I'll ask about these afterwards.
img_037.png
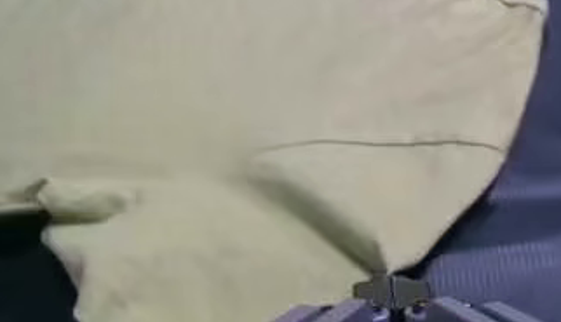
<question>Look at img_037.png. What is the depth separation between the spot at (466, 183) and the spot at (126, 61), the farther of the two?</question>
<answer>~5.2 inches.</answer>
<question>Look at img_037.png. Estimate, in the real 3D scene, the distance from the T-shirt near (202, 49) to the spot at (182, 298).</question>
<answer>~7.4 inches.</answer>
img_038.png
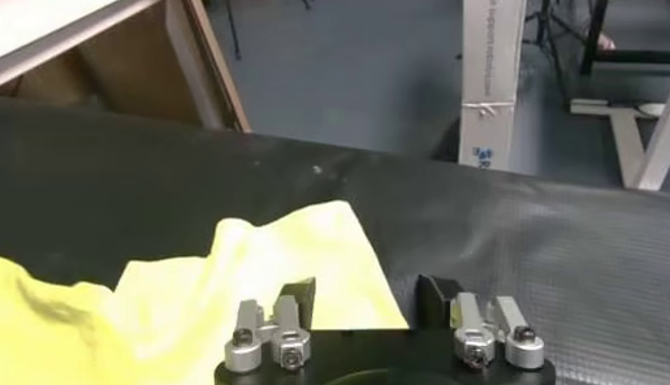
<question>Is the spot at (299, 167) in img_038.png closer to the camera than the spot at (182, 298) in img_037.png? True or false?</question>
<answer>False.</answer>
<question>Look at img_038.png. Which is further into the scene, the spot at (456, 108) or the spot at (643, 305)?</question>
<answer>The spot at (456, 108).</answer>
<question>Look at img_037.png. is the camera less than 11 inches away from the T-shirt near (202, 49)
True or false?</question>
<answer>False.</answer>
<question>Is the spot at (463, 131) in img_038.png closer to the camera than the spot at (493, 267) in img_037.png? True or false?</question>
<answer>False.</answer>
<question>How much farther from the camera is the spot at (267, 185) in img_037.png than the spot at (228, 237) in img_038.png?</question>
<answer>1.6 inches.</answer>
